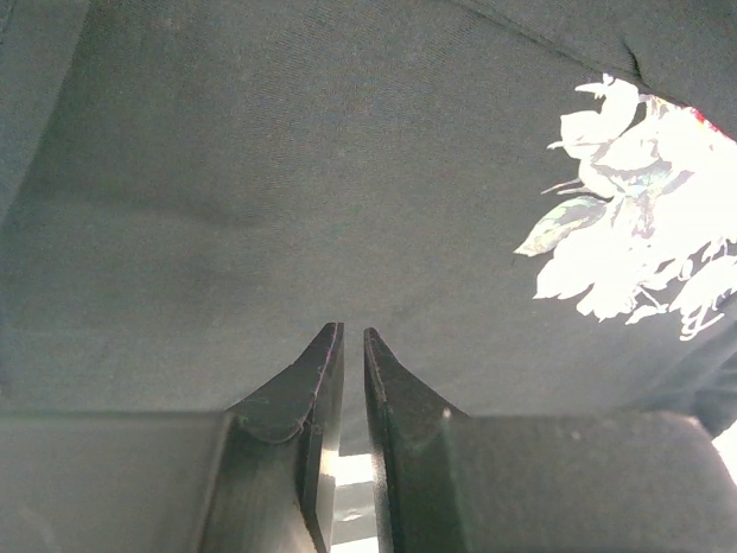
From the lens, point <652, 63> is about 18 cm away.
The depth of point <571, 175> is 21 cm.
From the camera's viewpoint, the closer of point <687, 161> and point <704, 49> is point <704, 49>.
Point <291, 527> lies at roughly 7 cm from the camera.
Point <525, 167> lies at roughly 20 cm from the camera.
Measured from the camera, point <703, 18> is 18 cm away.
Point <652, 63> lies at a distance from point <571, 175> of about 5 cm.
